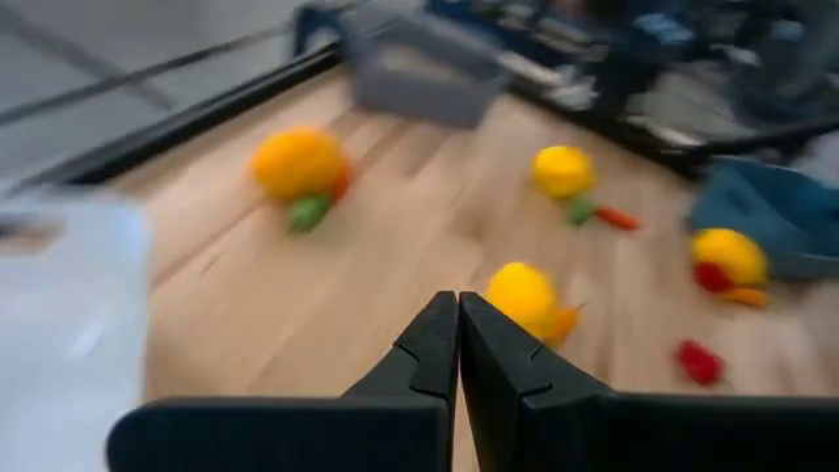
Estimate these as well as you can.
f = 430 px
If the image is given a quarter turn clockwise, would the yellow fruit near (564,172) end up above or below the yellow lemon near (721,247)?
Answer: above
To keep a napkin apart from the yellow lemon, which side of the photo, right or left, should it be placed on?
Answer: left
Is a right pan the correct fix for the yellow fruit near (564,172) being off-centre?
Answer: yes
